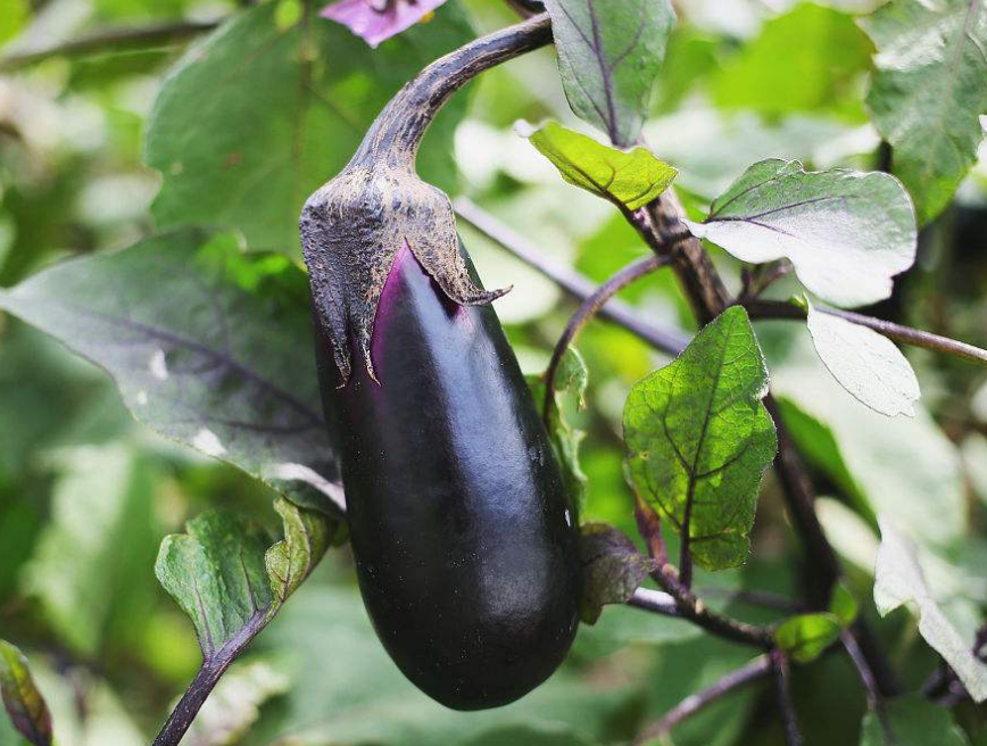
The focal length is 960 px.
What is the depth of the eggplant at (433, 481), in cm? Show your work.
Endpoints: (398, 254), (509, 703)
Real span ~ 17.1 cm
Span in pixels = sqrt((509 - 398)**2 + (703 - 254)**2) = 463 px
Distance from the camera = focal length * real span / span in pixels = 960 * 17.1 / 463 = 35.5 cm
